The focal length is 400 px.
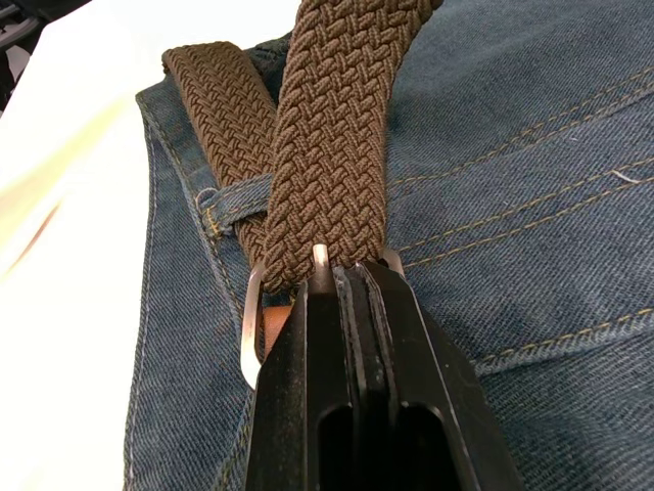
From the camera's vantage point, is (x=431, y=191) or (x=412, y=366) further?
(x=431, y=191)

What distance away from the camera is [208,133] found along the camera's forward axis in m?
0.142

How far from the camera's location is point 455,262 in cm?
10.6

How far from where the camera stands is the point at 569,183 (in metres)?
0.108

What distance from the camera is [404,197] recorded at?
4.89 inches

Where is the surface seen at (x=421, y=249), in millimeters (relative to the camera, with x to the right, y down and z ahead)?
(26, 2, 112)

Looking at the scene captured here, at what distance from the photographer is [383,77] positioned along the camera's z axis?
0.340ft

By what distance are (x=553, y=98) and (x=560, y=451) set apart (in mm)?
102

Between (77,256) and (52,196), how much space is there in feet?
0.253

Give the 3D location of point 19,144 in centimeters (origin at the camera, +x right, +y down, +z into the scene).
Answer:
(-24.3, -7.5, 31.9)

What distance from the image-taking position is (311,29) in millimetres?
101

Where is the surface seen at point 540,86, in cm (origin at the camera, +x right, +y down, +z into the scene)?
(7.0, -5.0, 13.1)

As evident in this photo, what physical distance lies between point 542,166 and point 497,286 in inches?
1.62

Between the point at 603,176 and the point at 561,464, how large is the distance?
0.073 metres

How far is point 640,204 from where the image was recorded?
98mm

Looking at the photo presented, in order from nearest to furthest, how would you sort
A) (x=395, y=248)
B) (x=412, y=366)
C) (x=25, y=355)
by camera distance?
(x=412, y=366)
(x=395, y=248)
(x=25, y=355)

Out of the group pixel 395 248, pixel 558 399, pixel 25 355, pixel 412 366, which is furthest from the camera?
pixel 25 355

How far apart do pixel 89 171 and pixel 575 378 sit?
0.860ft

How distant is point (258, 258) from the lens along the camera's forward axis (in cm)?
11.1

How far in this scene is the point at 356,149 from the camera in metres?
0.101

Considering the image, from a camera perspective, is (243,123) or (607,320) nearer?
(607,320)

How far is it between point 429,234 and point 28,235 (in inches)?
8.91

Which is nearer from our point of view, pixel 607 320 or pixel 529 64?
pixel 607 320
